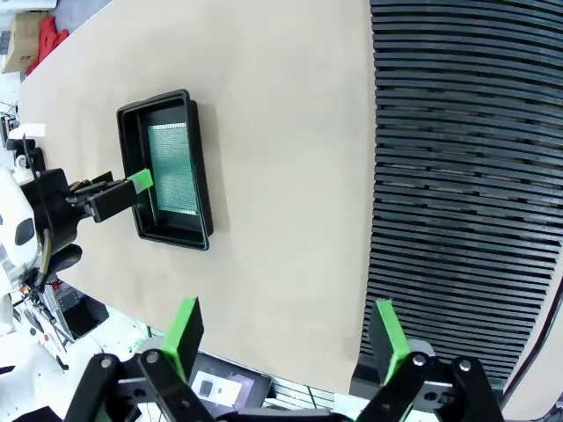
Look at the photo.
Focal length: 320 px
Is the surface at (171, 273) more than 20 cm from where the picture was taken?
yep

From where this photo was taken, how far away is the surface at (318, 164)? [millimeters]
I'd estimate 302 mm.

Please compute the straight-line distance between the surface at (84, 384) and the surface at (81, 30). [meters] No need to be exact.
Straight line: 0.60 m.

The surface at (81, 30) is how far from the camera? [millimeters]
The depth is 411 mm.

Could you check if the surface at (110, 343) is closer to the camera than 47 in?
yep

